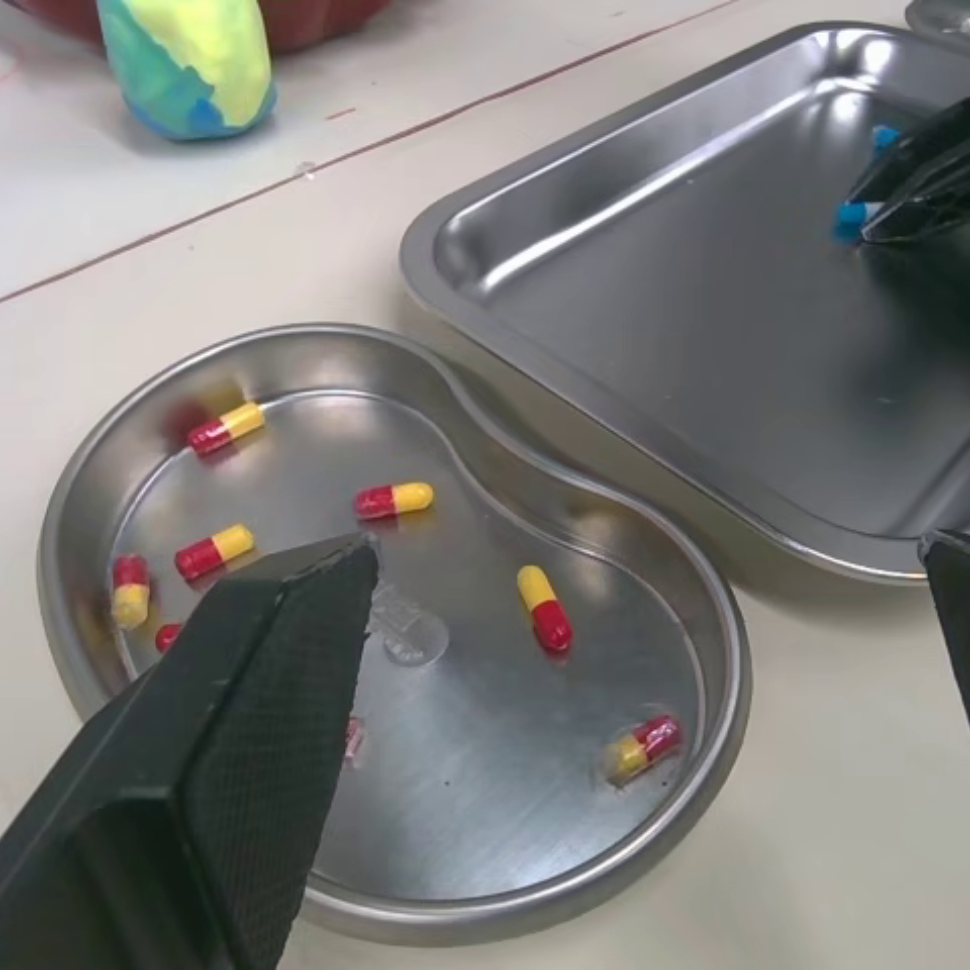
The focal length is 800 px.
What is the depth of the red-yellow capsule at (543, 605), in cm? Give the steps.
Actual size ≈ 2.3 cm
Endpoints: (527, 566), (562, 652)
Size in pixels = √((562 − 527)² + (652 − 566)²) = 93 px
Depth = focal length × actual size ÷ size in pixels = 800 × 2.3 ÷ 93 = 19.8 cm
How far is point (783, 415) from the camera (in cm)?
24.2
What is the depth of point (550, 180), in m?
0.294
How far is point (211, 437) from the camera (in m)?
0.221
